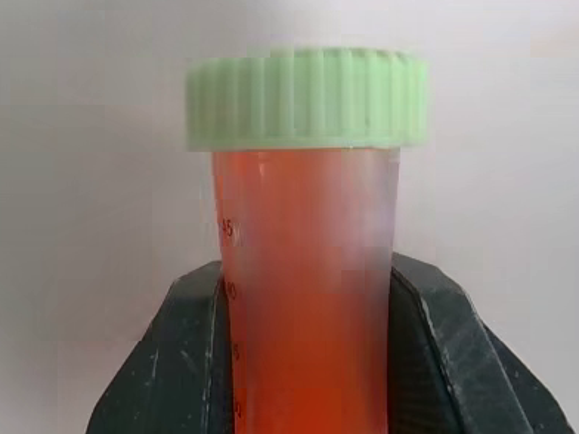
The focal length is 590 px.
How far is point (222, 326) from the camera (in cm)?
8.0
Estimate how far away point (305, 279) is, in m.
0.076
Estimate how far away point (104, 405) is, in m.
0.065
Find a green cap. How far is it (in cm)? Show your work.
Position in the image: (310, 98)
Opposite edges: (305, 49), (307, 146)
Apparent size = √((307 − 305)² + (146 − 49)²) = 97 px
Physical size ≈ 1.2 cm
Depth = focal length × physical size / apparent size = 590 × 1.2 / 97 = 7.3 cm
